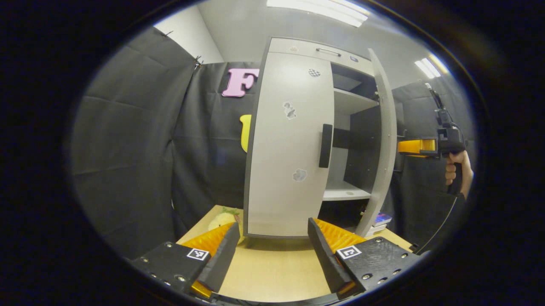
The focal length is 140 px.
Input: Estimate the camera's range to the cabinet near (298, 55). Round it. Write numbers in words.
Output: Thirty-nine centimetres
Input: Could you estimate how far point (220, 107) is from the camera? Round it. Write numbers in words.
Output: Eighty-nine centimetres
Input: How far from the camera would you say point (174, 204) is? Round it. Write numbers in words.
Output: Eighty-three centimetres
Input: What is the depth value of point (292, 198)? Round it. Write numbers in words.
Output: Forty-two centimetres
